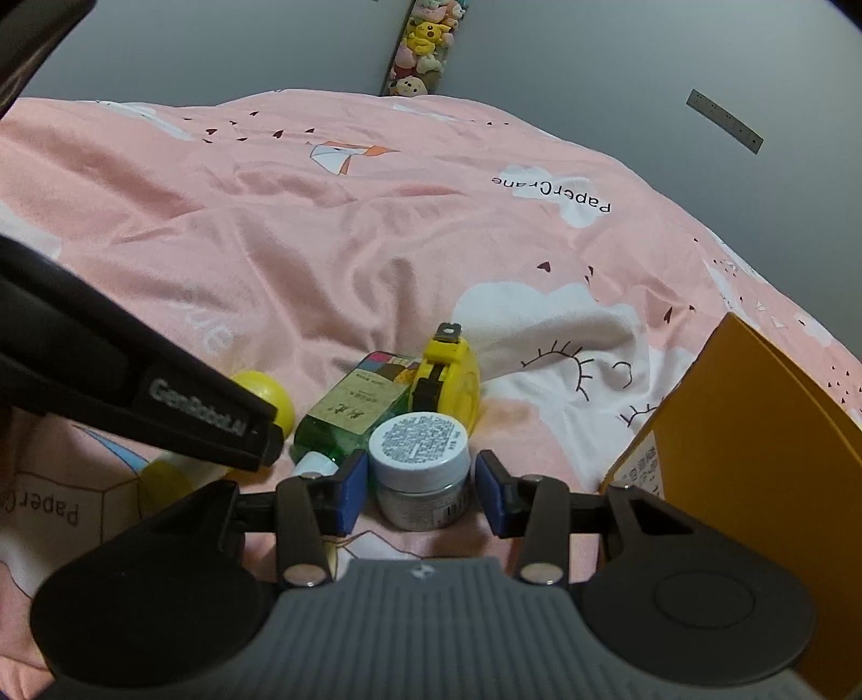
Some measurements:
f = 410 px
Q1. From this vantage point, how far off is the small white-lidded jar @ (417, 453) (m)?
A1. 0.132 metres.

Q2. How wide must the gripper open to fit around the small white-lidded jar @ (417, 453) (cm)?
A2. 3.2 centimetres.

